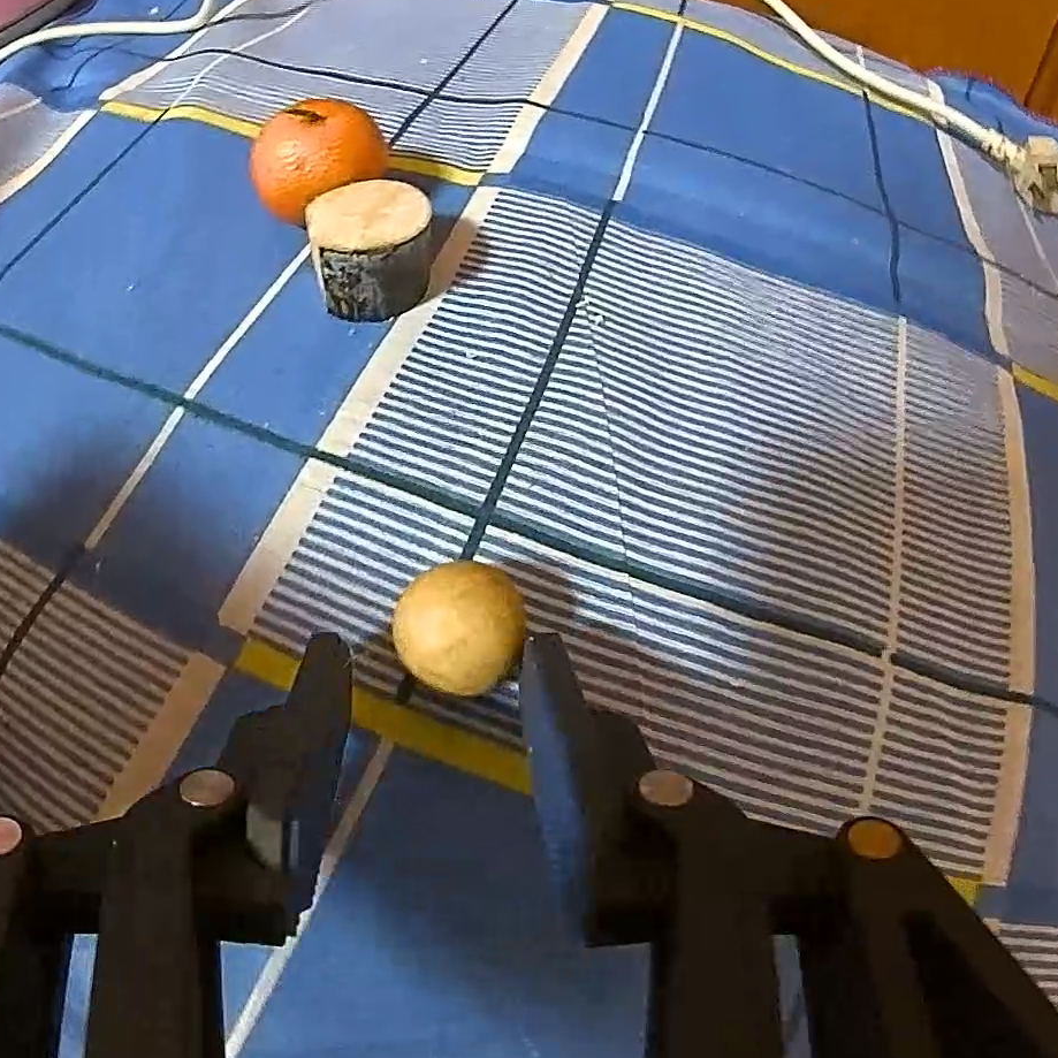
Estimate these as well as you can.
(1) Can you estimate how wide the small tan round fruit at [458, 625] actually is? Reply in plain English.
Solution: Close to 2.2 cm.
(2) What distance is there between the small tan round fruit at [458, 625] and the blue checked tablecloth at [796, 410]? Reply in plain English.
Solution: approx 10.3 cm
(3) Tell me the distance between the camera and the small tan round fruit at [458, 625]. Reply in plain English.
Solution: 11.0 cm.
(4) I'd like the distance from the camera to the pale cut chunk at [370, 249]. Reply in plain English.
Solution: The depth is 15.5 cm.
